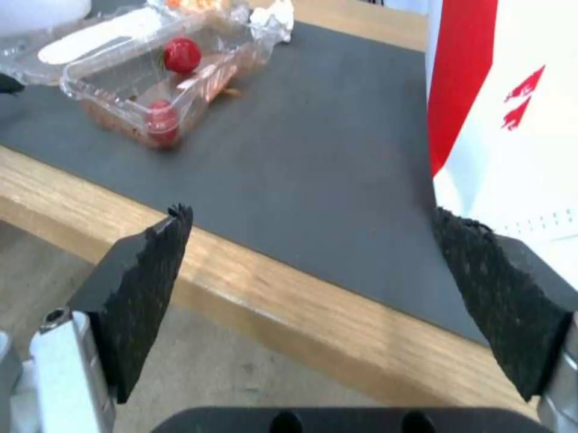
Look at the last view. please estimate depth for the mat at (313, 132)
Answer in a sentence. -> From the lens, the mat at (313, 132) is about 28 cm away.
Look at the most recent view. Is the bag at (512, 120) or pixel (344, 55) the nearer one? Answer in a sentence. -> In the depth comparison of the bag at (512, 120) and pixel (344, 55), the closer one is the bag at (512, 120).
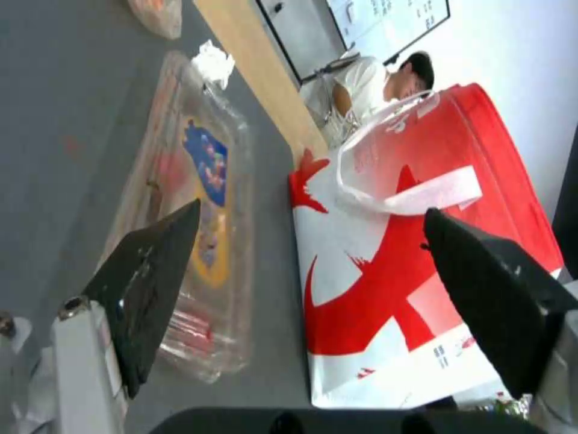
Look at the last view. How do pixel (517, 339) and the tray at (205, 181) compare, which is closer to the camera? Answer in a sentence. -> Weighing pixel (517, 339) against the tray at (205, 181) for camera distance, the nearer is pixel (517, 339).
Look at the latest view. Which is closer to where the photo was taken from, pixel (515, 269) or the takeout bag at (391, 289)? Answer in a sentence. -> Between pixel (515, 269) and the takeout bag at (391, 289), the one more in the foreground is pixel (515, 269).
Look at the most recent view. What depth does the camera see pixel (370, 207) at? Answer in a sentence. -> From the lens, pixel (370, 207) is about 32 cm away.
